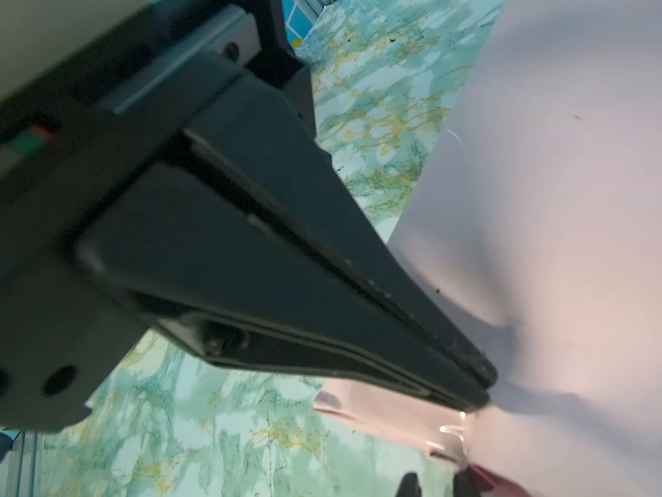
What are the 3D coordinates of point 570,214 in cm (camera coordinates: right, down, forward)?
(6.3, -0.9, 9.2)

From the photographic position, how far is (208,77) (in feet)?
0.282

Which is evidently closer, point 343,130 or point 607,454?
point 607,454

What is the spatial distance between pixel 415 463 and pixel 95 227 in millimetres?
167

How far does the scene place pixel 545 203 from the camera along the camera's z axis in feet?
0.321

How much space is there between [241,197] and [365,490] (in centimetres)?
17.2

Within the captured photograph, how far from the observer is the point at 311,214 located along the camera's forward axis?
0.082m

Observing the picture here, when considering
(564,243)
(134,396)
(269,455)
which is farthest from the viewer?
(134,396)

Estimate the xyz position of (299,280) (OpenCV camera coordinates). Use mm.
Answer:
(-5, 6, 80)

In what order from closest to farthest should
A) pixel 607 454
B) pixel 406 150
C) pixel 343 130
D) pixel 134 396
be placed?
pixel 607 454, pixel 406 150, pixel 343 130, pixel 134 396

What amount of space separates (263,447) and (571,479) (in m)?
0.235

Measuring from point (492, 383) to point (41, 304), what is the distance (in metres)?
0.087

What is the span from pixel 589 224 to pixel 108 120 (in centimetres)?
10.3

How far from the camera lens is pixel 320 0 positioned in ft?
2.182

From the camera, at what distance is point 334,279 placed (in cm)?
8.3

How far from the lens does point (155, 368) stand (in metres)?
0.453

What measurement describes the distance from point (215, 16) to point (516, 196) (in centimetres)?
8.6

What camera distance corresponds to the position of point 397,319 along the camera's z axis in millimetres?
86

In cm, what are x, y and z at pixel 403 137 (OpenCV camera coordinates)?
(6.3, -8.7, 32.6)

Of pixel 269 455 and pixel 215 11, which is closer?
pixel 215 11

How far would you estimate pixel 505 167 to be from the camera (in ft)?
0.367

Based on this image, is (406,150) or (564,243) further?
(406,150)

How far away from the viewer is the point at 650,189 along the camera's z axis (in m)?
0.080
